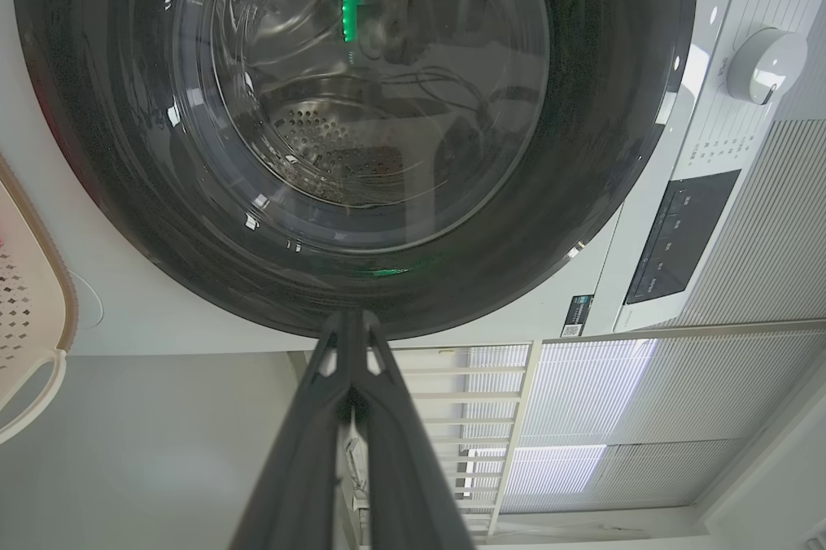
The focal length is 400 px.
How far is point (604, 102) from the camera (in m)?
0.30
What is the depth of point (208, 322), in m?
0.47
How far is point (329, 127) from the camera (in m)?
0.39
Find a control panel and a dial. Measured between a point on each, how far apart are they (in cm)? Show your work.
Control panel: pixel (673, 237), depth ≈ 41.7 cm
Dial: pixel (767, 66), depth ≈ 31.0 cm
Difference in the image plane ≈ 13.8 cm
Depth difference = 41.7 - 31.0 = 10.7 cm
Total distance = sqrt(difference in the image plane^2 + depth difference^2) = sqrt(13.8^2 + 10.7^2) = 17.5 cm
